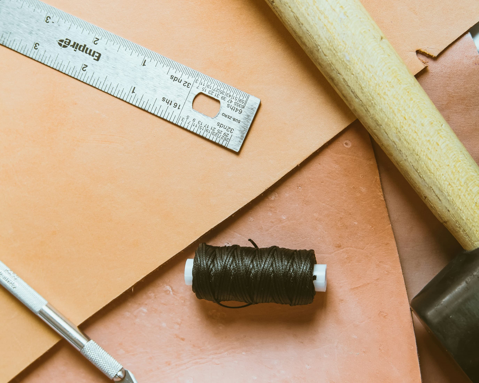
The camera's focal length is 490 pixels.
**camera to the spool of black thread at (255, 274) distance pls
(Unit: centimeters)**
21.4cm

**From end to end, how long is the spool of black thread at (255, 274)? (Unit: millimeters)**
62mm

